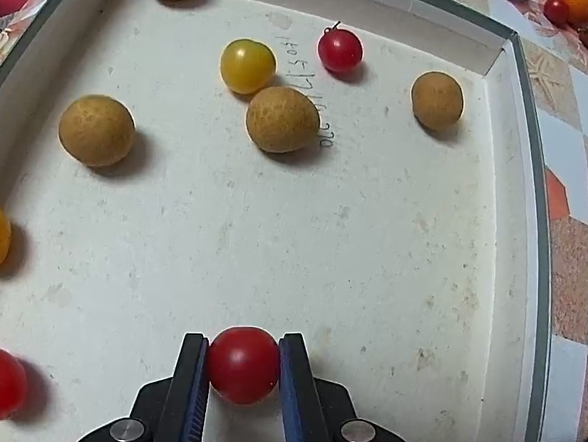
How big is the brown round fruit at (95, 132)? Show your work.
True span: about 2.5 cm
Opposite edges: (76, 159), (118, 101)
Span in the image = sqrt((118 - 76)^2 + (159 - 101)^2) = 72 px
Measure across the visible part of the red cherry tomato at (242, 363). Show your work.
True span: about 2.1 cm
Opposite edges: (242, 326), (242, 404)
Span in the image = 404 - 326 = 78 px
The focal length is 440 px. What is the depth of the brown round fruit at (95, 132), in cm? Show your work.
Depth = focal length * true span / span in the image = 440 * 2.5 / 72 = 15.3 cm
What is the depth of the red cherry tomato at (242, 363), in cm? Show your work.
Depth = focal length * true span / span in the image = 440 * 2.1 / 78 = 11.8 cm
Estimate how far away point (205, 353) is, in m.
0.112
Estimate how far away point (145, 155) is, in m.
0.162
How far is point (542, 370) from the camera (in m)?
0.115
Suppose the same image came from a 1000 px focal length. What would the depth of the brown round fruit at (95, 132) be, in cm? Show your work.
Depth = focal length * true span / span in the image = 1000 * 2.5 / 72 = 34.7 cm
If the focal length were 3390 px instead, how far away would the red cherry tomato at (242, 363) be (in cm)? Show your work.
Depth = focal length * true span / span in the image = 3390 * 2.1 / 78 = 91.3 cm
